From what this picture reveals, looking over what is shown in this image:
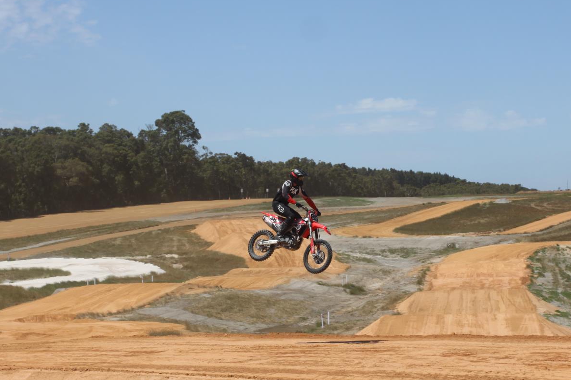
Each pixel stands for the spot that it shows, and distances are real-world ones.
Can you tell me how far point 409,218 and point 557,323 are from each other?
45.1 meters

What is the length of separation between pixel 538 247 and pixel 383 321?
57.2 ft

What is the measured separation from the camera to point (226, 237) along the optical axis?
63.2 metres

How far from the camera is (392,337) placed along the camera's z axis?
85.5ft

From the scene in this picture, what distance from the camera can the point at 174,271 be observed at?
170 ft

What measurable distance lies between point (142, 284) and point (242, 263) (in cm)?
1580

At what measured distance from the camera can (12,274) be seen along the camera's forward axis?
1784 inches

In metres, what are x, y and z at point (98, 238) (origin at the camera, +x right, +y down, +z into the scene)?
(-18.22, 4.74, 71.64)

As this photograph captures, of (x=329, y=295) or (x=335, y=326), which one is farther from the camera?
(x=329, y=295)

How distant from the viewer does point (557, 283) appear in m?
37.9

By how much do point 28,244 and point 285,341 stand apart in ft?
176

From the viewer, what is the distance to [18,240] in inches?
2957

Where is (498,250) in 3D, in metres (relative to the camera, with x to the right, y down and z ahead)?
(13.45, 3.82, 45.05)

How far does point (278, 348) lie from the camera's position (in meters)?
22.5

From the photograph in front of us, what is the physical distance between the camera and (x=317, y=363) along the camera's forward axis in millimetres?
18991

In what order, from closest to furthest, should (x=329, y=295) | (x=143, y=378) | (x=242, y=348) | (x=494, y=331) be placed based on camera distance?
1. (x=143, y=378)
2. (x=242, y=348)
3. (x=494, y=331)
4. (x=329, y=295)

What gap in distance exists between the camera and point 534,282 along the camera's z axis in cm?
3796

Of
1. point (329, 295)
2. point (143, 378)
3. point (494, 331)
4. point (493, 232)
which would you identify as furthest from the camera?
point (493, 232)

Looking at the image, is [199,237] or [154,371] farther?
[199,237]

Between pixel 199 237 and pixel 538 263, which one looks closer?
pixel 538 263

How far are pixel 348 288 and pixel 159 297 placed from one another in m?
11.7

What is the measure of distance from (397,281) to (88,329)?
65.1 ft

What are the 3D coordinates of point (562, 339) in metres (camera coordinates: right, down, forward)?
(9.15, 4.97, 23.43)
